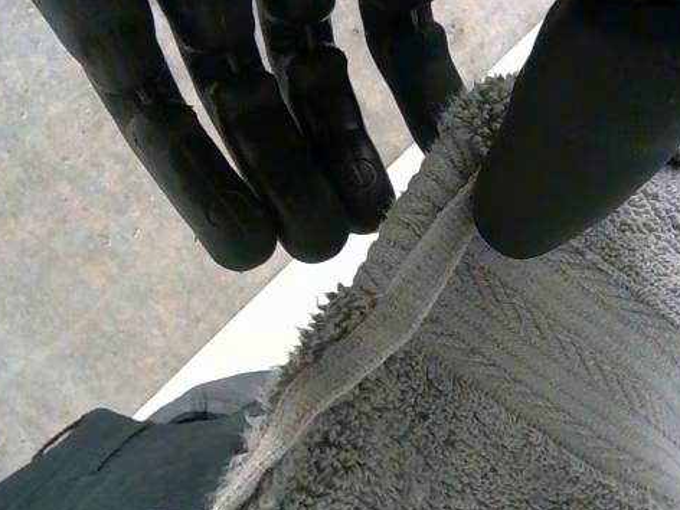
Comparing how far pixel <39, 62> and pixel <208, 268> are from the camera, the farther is pixel <208, 268>.
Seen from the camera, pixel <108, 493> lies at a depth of 34 centimeters.
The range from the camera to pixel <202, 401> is 43 centimeters.
